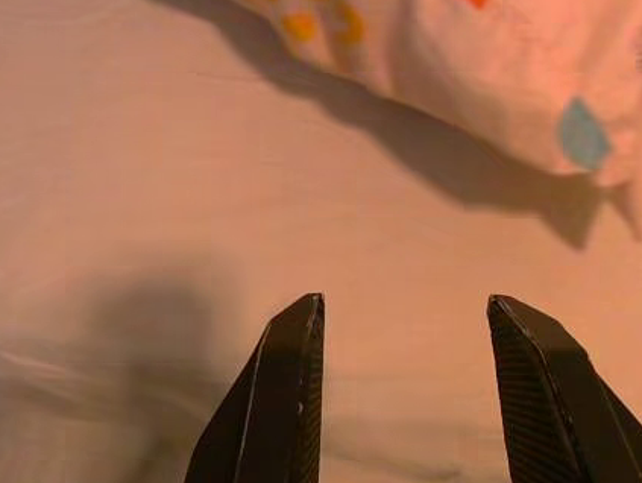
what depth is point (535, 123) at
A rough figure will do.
approx. 0.24 meters
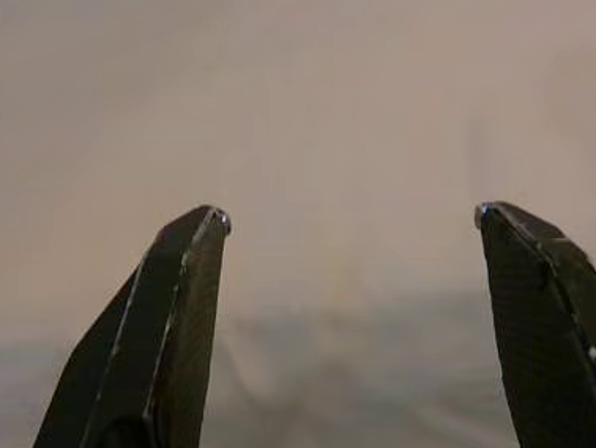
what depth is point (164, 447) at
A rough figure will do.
approx. 0.08 meters
